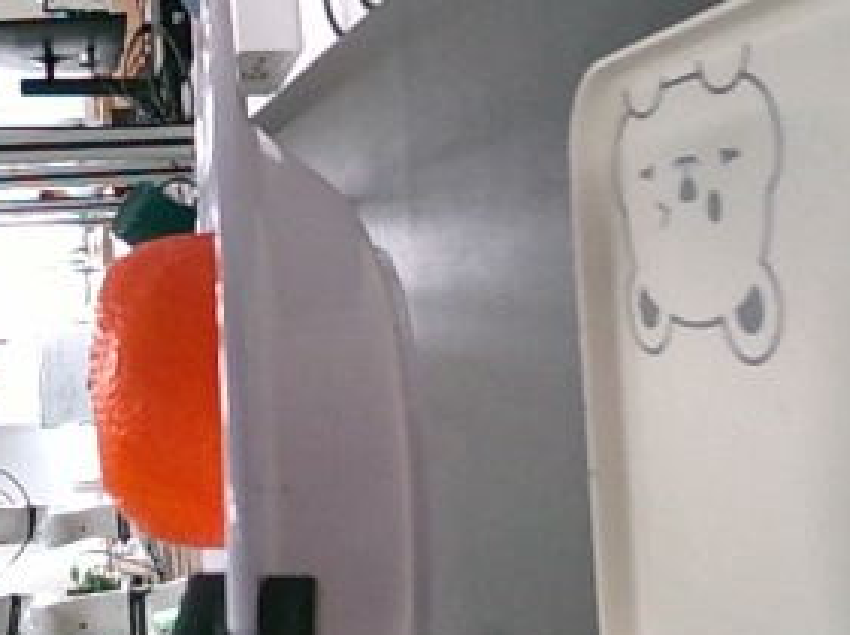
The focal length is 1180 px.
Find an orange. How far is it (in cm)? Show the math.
Location: (152, 355)
Opposite edges: (150, 241), (158, 540)
Span in the image = √((158 − 150)² + (540 − 241)²) = 299 px
Physical span ≈ 6.0 cm
Distance = focal length × physical span ÷ span in the image = 1180 × 6.0 ÷ 299 = 23.7 cm
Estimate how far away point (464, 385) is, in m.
0.660
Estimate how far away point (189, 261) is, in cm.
23.1
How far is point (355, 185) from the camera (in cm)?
89.8
